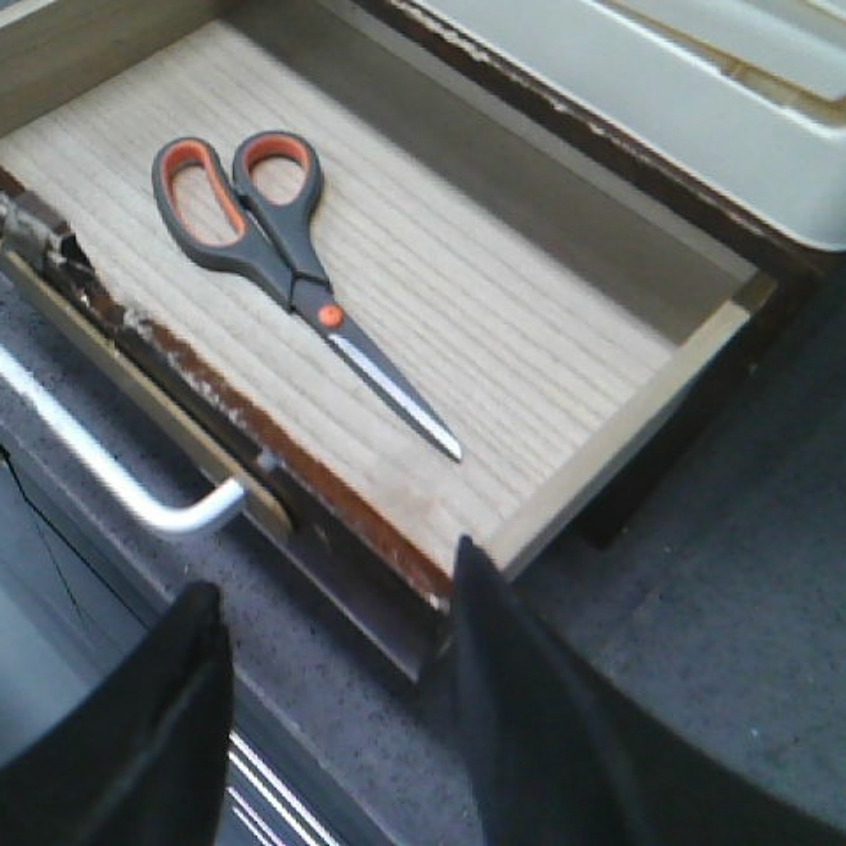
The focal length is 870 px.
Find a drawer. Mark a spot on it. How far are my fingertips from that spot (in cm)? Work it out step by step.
Where the fingertips would meet: at (351, 640), depth ≈ 11.7 cm
Drawer: at (552, 307), depth ≈ 36.5 cm
Ahead = object depth − fingertip depth = 36.5 − 11.7 = 24.8 cm
Right of the fingertips ≈ 9.1 cm
Down from the fingertips ≈ -7.2 cm
Total distance = √(ahead² + right² + down²) = √(24.8² + 9.1² + (-7.2)²) = 27.4 cm
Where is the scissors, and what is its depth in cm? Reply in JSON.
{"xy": [270, 254], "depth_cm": 36.4}
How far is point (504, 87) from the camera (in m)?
0.316
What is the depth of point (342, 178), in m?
0.402
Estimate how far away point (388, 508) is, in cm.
31.4
